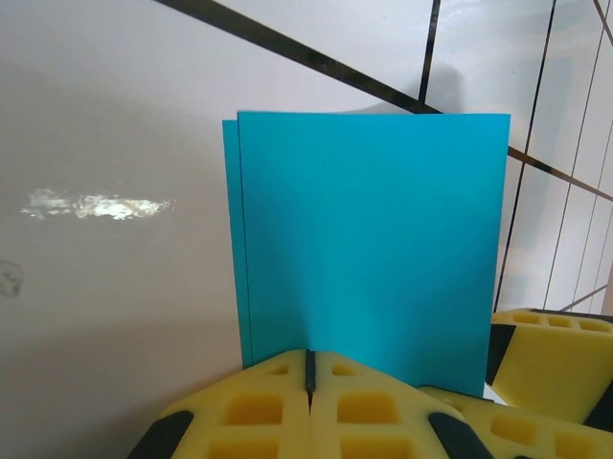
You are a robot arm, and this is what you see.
- Let me know the depth of the paper near (374, 249). Reply in plain English.
- It's roughly 10.2 cm from the lens.
- Which is the far one, the point at (185, 421) or the point at (329, 74)? Reply in plain English.
- The point at (329, 74), I'd say.
- Which would the camera see as farther away: the point at (568, 426) or the point at (540, 320)? Reply in plain English.
- The point at (540, 320).
- What depth does the camera see the point at (549, 108) at? Reply in plain English.
- Close to 19.4 cm.
- What's the camera depth reading for the point at (325, 404)? Reply in plain English.
- The camera is 6.7 cm from the point at (325, 404).
- Find the distance between the paper near (374, 249) and the point at (540, 320). Reply in plain English.
- I get 10.6 cm.
- Distance of the point at (207, 124) from camera < 8 cm?
- Yes.
- Estimate how far the point at (329, 74) lies from the point at (207, 124) in the physical scene. Reply in plain English.
- The distance is about 3.3 cm.
